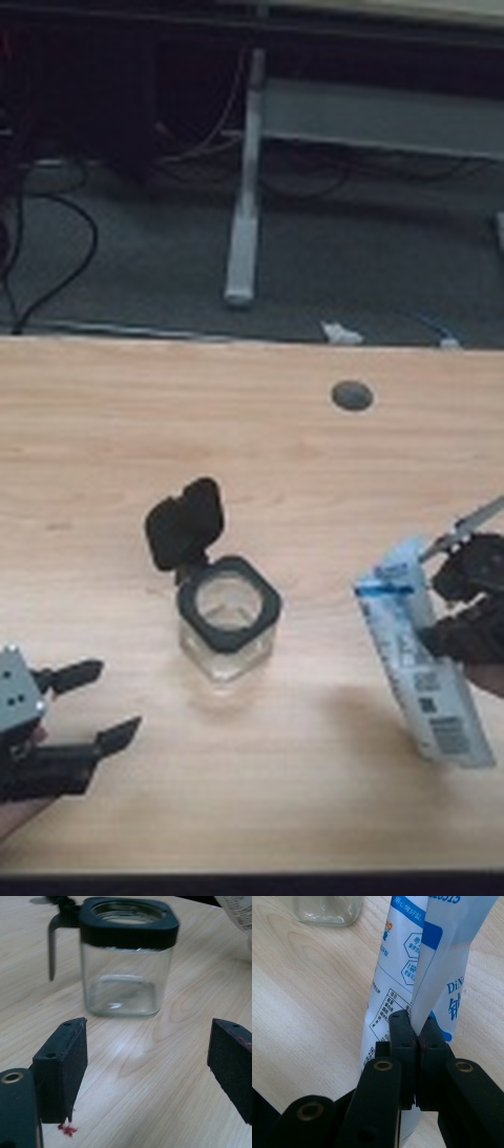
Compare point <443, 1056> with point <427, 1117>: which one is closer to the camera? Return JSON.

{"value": "point <443, 1056>"}

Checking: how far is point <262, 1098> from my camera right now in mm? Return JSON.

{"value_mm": 253}

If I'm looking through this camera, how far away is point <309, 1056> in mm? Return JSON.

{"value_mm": 230}

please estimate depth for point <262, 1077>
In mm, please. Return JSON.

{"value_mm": 233}

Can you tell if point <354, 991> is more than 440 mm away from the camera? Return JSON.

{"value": false}

